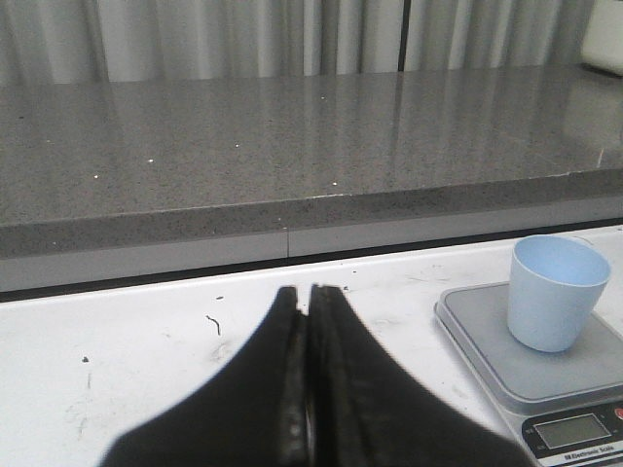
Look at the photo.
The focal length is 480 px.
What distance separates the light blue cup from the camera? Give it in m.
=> 0.374 metres.
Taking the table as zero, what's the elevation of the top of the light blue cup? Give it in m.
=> 0.121 metres.
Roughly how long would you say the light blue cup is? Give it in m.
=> 0.101 metres.
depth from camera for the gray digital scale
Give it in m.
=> 0.387 metres.
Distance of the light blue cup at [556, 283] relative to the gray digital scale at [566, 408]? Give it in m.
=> 0.104 metres.
